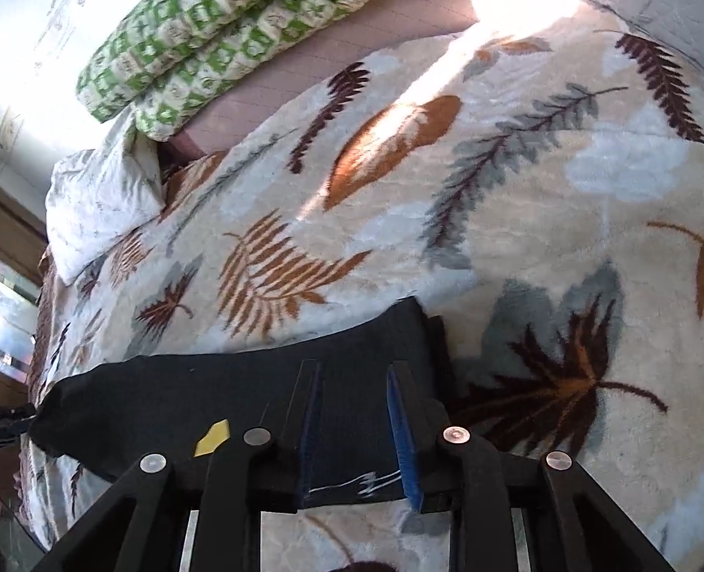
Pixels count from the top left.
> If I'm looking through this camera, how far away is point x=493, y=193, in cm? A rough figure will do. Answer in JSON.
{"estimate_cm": 22}
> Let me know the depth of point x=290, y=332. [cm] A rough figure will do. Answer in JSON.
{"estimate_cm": 25}
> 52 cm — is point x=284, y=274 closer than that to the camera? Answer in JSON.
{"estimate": true}
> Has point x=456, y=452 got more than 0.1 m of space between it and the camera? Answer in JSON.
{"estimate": false}
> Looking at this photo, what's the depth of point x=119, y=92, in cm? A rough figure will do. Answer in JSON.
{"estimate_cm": 35}
